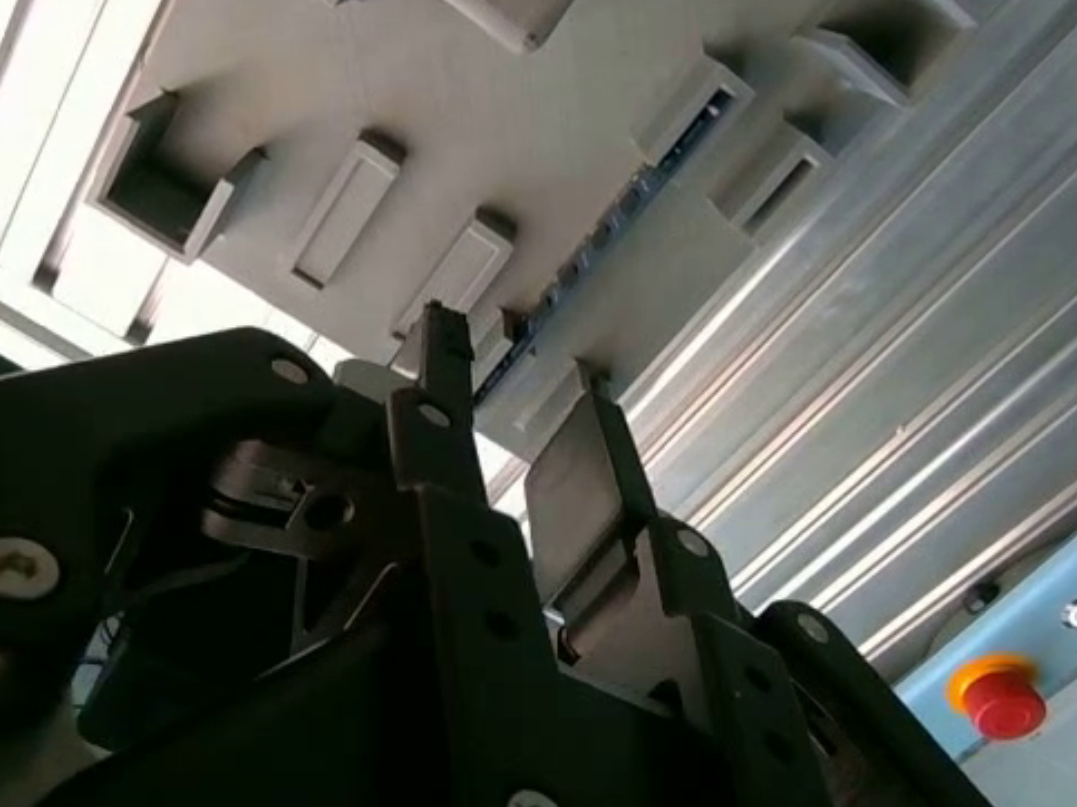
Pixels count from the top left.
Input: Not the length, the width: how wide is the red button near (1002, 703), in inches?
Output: about 1.1 inches
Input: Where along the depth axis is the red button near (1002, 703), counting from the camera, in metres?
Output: about 0.363 metres
